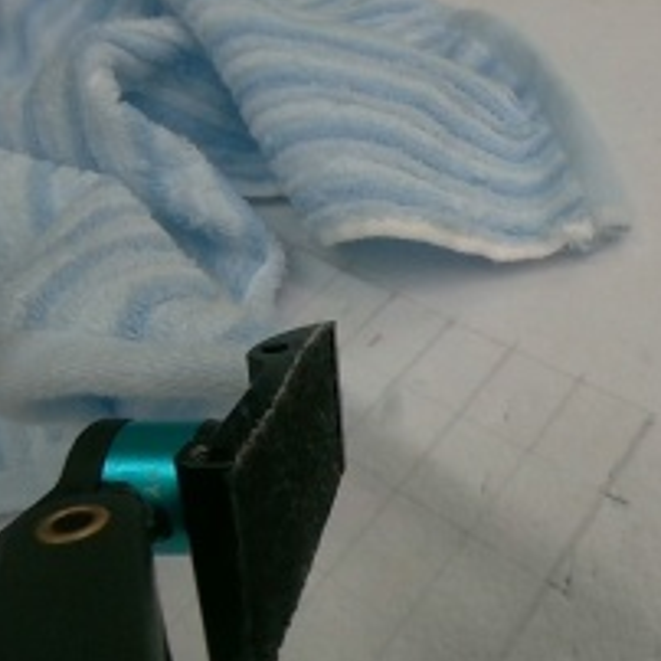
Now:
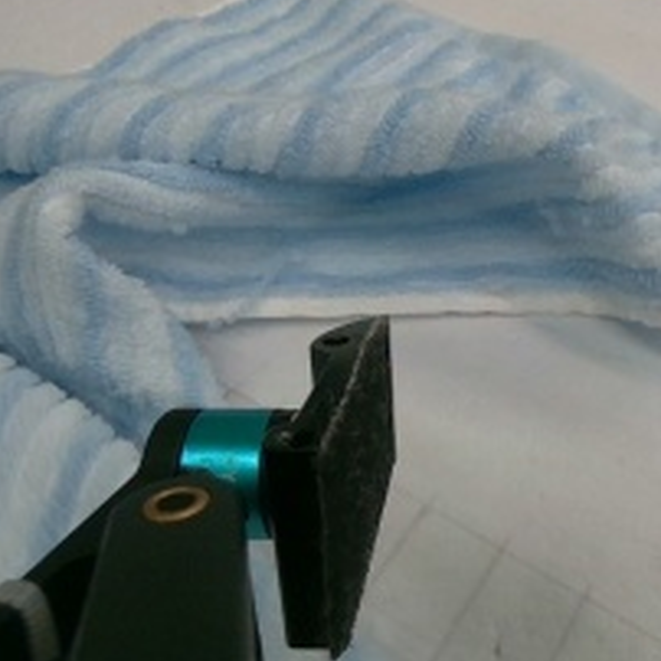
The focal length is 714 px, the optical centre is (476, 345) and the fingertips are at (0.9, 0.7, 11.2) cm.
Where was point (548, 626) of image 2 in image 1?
[548, 399]
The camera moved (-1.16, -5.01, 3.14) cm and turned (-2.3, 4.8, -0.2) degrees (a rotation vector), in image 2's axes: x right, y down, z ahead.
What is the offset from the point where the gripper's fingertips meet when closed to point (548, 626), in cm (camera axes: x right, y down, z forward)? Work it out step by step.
Match in image 1: (548, 399)
Lens distortion: small
Corrected for the turn = (548, 399) rotated by (2.3, -4.8, 0.2) degrees = (488, 370)
Parallax in y = 370 - 626 = -256 px
Pixels from centre = 370 - 345 = 25 px
Depth = (focal length × move down - pixels from centre × move ahead) / parallax = (714 × (-5.01) - 25 × 3.14) / (-256) = (-3577.14 - 78.5) / (-256) = -3655.64 / (-256) = 14.3 cm
Right of the camera = (x - centre x) × depth / focal length = (548 - 476) × 14.3 / 714 = 1.4 cm
Down from the camera = (y - centre y) × depth / focal length = (626 - 345) × 14.3 / 714 = 5.6 cm
Offset = (right, down, depth) - fingertips = (1.4, 5.6, 14.3) - (0.9, 0.7, 11.2) = (0.5, 4.9, 3.1) cm
Between the fingers? no
